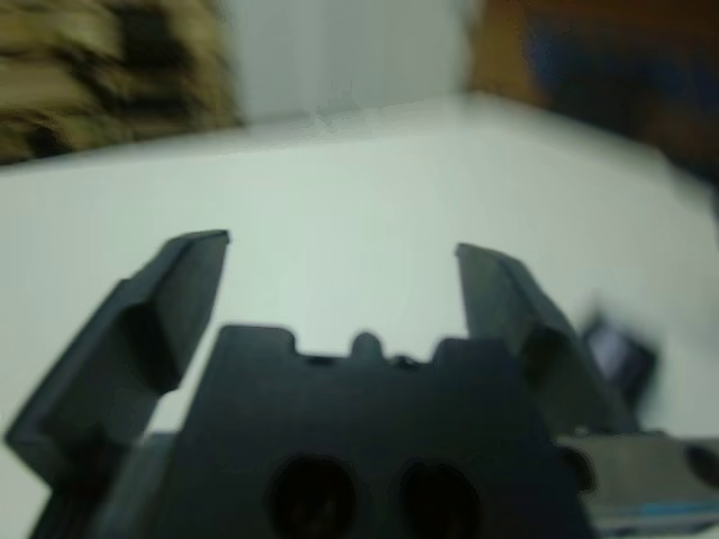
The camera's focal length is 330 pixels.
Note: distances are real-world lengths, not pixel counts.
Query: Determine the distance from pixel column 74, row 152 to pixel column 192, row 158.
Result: Around 1.89 metres
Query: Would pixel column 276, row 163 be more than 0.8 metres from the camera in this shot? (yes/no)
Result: No
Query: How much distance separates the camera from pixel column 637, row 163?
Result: Around 0.71 metres
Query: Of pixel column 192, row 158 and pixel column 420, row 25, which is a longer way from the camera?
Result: Pixel column 420, row 25
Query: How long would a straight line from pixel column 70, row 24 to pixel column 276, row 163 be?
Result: Around 1.90 metres
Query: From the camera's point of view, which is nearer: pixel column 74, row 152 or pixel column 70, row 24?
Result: Pixel column 70, row 24
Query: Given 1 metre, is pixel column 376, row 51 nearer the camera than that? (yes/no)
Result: No
